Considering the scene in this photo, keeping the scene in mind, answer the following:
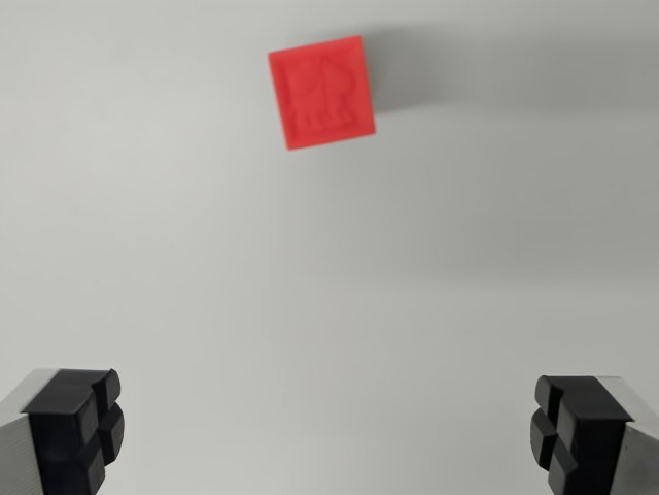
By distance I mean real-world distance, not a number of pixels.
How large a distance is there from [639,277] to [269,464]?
0.378 metres

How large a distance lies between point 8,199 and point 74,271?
7.6 centimetres

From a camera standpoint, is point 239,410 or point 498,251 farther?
point 239,410

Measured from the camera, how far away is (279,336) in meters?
0.465

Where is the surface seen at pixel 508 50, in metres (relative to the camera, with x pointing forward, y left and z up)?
(0.393, -0.128, 0.149)

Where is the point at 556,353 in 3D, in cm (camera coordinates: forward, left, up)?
(47.2, -19.7, -9.4)

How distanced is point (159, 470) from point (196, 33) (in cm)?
39.8

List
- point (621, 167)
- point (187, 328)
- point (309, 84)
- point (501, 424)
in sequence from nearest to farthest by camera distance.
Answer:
1. point (309, 84)
2. point (621, 167)
3. point (187, 328)
4. point (501, 424)

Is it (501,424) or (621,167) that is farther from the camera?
(501,424)

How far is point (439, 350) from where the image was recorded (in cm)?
47.1

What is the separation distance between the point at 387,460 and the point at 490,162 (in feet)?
0.974

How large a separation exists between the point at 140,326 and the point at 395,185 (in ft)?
0.833

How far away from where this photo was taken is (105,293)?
0.451m

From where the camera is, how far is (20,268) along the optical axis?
443 millimetres

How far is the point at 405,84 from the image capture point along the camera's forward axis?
15.73 inches

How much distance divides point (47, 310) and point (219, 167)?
0.200 m

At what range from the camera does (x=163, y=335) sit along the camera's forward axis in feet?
1.522

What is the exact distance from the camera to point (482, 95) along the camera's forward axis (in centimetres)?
40.3

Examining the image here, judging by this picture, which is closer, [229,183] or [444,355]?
[229,183]

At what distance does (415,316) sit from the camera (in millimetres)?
460

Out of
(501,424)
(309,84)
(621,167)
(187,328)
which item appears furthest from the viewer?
(501,424)

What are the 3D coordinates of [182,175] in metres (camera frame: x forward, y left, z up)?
(0.420, 0.124, 0.059)

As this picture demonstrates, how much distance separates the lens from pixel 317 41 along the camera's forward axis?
390 millimetres
